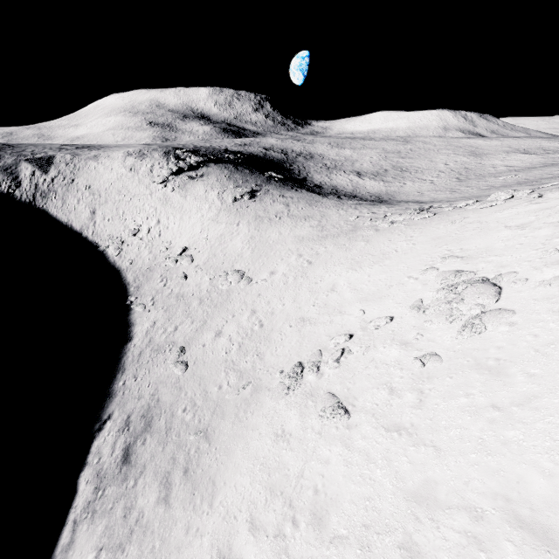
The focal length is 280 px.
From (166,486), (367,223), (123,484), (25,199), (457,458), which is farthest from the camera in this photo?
(25,199)

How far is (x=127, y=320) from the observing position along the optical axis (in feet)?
91.0

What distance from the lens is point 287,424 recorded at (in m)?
12.1

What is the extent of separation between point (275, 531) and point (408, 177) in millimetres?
61950

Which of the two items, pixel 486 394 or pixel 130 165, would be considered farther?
pixel 130 165

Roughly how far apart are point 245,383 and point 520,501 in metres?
12.5

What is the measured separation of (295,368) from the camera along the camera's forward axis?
1495cm

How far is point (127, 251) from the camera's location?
3756cm

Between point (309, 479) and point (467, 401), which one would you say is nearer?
point (467, 401)

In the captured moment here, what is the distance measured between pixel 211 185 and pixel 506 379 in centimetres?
4426

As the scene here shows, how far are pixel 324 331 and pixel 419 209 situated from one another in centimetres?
1735

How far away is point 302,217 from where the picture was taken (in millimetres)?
35938

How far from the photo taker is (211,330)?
23156mm

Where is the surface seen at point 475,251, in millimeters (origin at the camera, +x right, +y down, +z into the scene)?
(10463, -1468, 14914)

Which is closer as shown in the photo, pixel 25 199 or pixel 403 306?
pixel 403 306

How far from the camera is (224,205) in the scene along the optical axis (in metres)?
41.2

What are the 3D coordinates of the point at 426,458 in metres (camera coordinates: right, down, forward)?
(4.14, 5.03, 7.87)

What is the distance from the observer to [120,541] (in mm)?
10445

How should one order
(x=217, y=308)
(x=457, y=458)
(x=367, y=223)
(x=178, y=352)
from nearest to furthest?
1. (x=457, y=458)
2. (x=178, y=352)
3. (x=217, y=308)
4. (x=367, y=223)

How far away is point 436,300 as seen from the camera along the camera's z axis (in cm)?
1292

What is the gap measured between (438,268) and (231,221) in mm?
28820

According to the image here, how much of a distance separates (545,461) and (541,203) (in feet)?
51.4

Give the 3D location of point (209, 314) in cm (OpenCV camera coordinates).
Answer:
(-641, 314, 2547)
